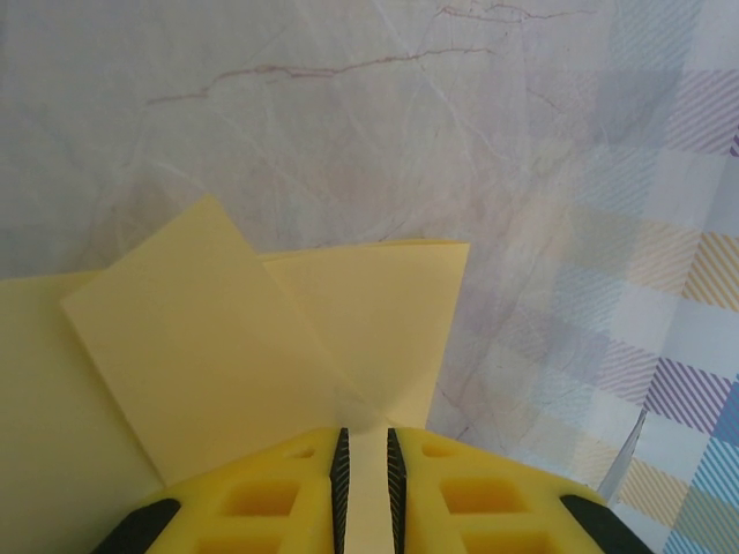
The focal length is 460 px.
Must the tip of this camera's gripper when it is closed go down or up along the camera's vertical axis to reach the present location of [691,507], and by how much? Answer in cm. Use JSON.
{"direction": "down", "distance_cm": 28.3}

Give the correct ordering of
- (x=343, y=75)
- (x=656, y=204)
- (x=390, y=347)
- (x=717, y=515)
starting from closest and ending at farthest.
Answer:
(x=343, y=75)
(x=390, y=347)
(x=656, y=204)
(x=717, y=515)

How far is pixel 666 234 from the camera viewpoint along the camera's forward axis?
1.058 feet

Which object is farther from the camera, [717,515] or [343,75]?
[717,515]

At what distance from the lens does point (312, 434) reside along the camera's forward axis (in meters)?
0.083

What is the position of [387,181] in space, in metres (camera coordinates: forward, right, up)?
(0.083, 0.004, 0.018)

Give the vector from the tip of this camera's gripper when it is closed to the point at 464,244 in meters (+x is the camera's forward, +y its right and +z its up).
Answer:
(0.016, 0.024, 0.043)

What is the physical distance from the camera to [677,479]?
626 mm

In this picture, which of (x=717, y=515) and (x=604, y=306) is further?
(x=717, y=515)

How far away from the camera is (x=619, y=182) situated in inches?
7.62

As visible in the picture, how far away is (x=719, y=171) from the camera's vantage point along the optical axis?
0.442m

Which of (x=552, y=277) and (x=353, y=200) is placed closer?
(x=353, y=200)

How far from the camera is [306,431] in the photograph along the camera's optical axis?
8.4cm

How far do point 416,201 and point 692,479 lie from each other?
741 millimetres

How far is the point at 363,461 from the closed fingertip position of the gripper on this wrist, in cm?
1.1

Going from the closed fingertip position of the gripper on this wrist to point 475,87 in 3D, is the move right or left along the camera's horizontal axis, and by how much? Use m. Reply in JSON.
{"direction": "right", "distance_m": 0.023}

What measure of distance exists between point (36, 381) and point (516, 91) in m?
0.108

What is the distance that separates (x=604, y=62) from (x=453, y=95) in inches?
3.37

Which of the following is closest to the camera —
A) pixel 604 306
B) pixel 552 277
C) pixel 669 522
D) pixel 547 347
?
pixel 552 277

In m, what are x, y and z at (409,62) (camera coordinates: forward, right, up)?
(0.078, 0.008, 0.037)

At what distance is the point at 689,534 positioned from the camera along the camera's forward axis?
0.635 metres

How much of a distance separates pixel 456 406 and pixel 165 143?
0.113 m

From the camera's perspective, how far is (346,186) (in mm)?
76

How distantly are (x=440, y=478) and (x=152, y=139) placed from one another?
6.0cm

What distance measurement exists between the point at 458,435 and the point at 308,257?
9.9 cm

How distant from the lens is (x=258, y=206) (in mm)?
64

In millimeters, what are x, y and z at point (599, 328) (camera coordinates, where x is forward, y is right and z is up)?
(249, 131, -28)
